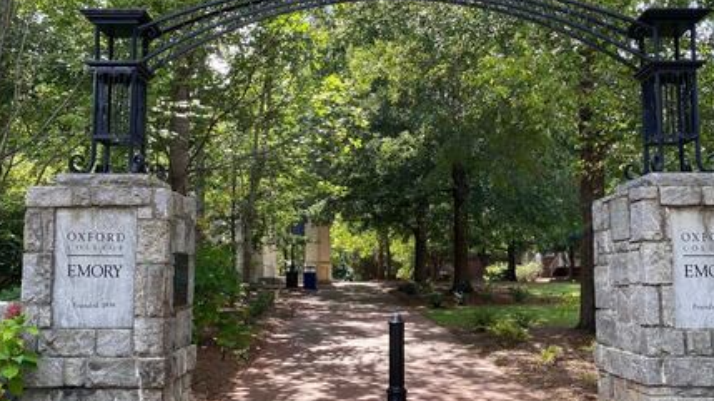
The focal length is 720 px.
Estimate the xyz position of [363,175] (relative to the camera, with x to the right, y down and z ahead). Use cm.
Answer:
(21, -78, 2222)

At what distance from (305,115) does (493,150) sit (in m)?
4.42

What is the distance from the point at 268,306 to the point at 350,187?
5.25m

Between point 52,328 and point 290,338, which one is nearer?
point 52,328

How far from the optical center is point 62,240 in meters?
6.05

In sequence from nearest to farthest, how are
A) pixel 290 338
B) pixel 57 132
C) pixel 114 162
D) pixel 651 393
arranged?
1. pixel 651 393
2. pixel 57 132
3. pixel 114 162
4. pixel 290 338

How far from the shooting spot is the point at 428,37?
1484 cm

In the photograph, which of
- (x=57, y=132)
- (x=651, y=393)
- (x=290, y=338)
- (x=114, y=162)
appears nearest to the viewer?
(x=651, y=393)

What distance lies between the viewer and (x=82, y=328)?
6013 mm

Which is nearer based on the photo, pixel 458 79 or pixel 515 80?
pixel 515 80

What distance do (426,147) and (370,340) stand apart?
26.9 feet

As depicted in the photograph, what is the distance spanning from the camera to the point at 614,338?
661 cm

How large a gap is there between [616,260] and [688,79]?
1774 mm

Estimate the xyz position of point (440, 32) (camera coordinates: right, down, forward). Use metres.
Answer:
(1.71, -3.45, 14.54)

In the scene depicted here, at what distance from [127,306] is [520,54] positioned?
7.83m

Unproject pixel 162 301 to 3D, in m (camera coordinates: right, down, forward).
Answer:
(-1.62, 0.84, 6.05)

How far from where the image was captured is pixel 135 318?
602 cm

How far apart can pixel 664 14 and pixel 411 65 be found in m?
9.95

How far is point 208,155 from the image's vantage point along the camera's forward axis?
17.3 m

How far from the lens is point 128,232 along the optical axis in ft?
19.9

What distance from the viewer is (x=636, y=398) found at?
239 inches

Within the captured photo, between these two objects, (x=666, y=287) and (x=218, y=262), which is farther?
(x=218, y=262)

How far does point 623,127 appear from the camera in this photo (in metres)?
10.5
